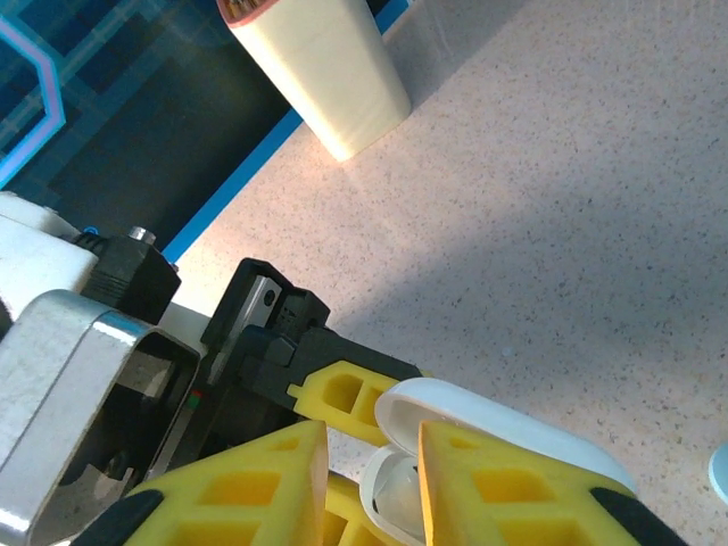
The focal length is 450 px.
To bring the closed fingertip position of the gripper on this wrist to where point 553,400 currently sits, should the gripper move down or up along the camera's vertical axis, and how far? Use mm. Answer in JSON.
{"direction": "down", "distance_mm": 55}

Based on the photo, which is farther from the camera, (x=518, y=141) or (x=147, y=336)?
(x=518, y=141)

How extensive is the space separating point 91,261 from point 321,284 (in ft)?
1.27

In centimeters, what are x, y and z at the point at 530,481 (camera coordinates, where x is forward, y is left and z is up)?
(6.9, -2.6, -3.2)

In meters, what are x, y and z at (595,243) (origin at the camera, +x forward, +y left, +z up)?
(0.364, -0.189, 0.028)

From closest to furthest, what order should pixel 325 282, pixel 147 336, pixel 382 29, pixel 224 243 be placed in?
pixel 147 336 → pixel 325 282 → pixel 224 243 → pixel 382 29

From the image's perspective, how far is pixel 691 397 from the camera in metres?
0.28

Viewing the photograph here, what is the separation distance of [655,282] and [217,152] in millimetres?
596

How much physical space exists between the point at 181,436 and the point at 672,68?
1.655 feet

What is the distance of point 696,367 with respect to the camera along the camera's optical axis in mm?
291

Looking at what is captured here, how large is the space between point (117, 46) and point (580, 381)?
24.43 inches

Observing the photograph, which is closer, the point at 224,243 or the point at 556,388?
the point at 556,388

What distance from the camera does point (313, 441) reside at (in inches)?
3.10

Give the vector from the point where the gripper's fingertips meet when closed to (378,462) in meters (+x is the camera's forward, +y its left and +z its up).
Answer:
(0.024, -0.002, -0.014)

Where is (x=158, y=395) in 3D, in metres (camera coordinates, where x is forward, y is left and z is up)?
(0.107, 0.050, -0.028)

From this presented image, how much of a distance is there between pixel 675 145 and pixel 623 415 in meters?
0.24

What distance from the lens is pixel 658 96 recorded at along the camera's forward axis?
0.41 meters

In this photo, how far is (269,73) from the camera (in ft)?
1.54

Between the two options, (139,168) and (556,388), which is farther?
(139,168)

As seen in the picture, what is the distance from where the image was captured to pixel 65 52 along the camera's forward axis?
0.51m

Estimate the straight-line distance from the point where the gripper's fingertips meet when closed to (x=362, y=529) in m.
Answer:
0.04

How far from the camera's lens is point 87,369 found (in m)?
0.08

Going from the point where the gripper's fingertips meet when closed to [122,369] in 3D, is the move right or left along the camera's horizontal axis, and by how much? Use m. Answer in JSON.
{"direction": "left", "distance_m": 0.047}

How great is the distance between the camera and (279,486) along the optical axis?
0.212 ft

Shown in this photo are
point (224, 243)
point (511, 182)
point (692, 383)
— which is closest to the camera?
point (692, 383)

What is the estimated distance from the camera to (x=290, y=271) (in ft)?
1.69

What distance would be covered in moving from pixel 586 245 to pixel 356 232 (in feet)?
0.77
